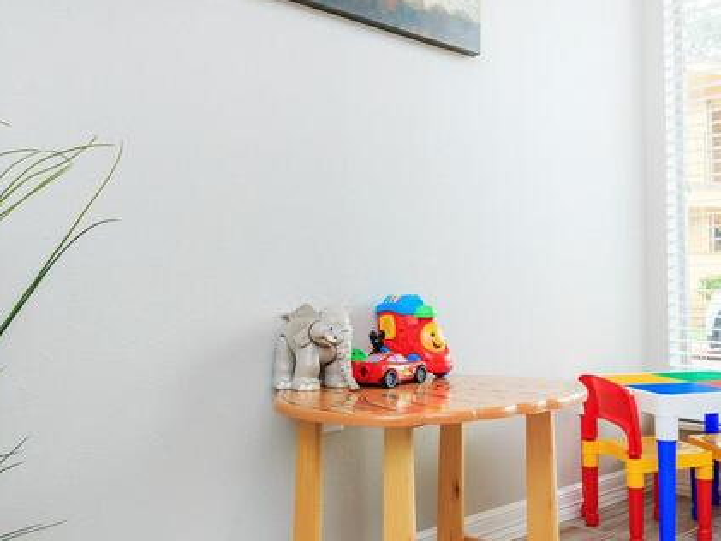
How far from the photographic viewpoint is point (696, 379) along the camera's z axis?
92.2 inches

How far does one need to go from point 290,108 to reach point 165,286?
53 cm

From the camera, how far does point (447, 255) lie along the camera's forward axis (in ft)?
7.09

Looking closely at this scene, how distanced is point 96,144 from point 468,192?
1.05 metres

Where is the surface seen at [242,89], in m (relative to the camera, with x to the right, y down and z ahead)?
(-0.26, -0.41, 1.79)

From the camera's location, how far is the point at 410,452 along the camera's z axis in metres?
1.44

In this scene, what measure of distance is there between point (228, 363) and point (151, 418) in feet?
0.67

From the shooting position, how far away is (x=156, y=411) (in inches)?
64.2

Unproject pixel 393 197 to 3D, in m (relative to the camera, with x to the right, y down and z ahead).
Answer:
(0.09, -0.19, 2.05)

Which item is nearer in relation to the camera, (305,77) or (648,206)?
(305,77)

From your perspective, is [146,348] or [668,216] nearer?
[146,348]

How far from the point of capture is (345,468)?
191 cm

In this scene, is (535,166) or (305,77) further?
(535,166)

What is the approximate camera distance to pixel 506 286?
7.61 feet

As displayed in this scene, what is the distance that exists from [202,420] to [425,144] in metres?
0.96

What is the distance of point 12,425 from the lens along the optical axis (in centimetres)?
147

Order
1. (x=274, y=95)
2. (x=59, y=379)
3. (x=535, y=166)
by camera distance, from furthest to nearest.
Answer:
(x=535, y=166), (x=274, y=95), (x=59, y=379)

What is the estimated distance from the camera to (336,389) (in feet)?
5.74

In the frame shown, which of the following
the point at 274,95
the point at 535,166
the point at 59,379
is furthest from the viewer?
the point at 535,166

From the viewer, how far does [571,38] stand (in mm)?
2573

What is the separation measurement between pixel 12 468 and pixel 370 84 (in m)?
1.21

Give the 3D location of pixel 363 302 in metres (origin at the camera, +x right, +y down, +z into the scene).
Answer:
(0.01, 0.08, 1.97)

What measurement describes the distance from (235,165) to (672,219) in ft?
5.83
